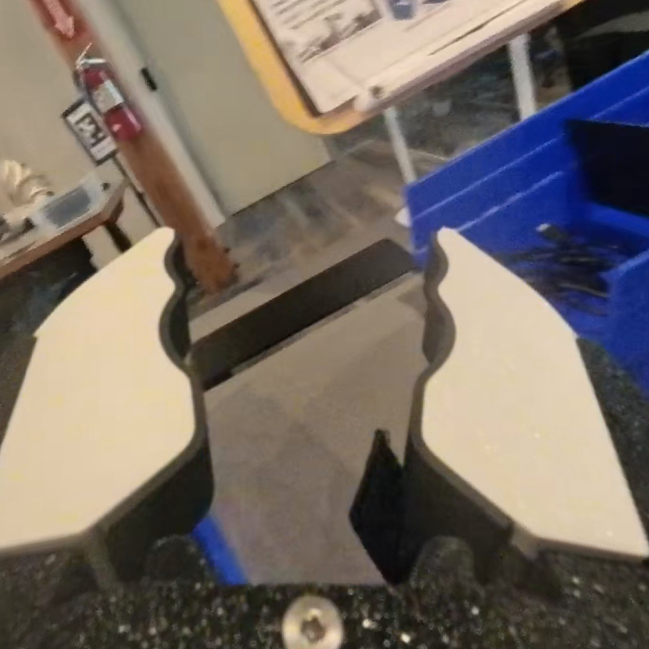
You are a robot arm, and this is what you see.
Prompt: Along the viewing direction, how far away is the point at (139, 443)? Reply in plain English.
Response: Relative to the camera, the point at (139, 443) sits at a depth of 7.4 centimetres.

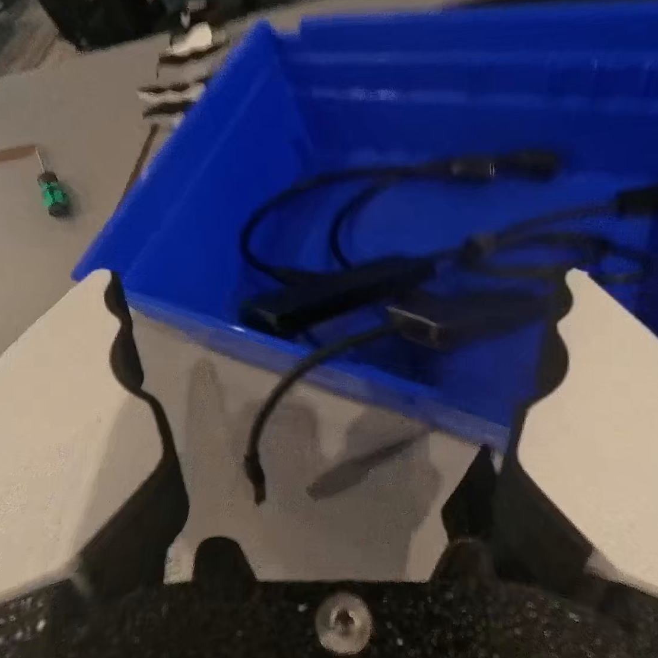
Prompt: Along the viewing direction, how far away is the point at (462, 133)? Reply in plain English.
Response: Relative to the camera, the point at (462, 133) sits at a depth of 30.5 centimetres.

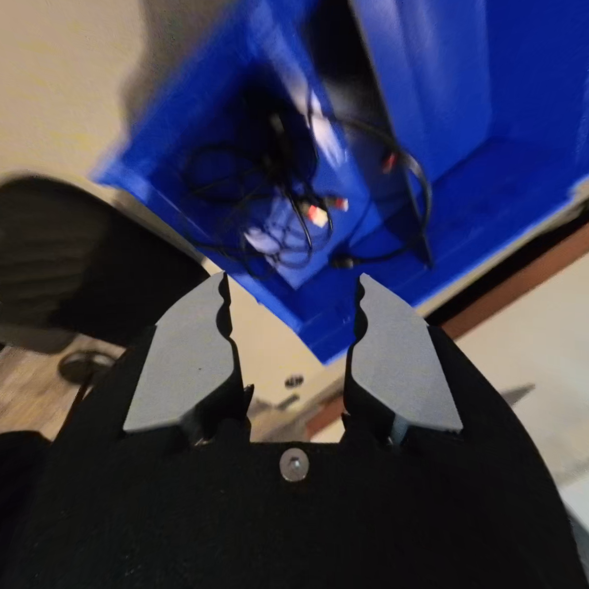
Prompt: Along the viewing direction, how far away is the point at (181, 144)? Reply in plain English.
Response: Relative to the camera, the point at (181, 144) sits at a depth of 18.8 centimetres.

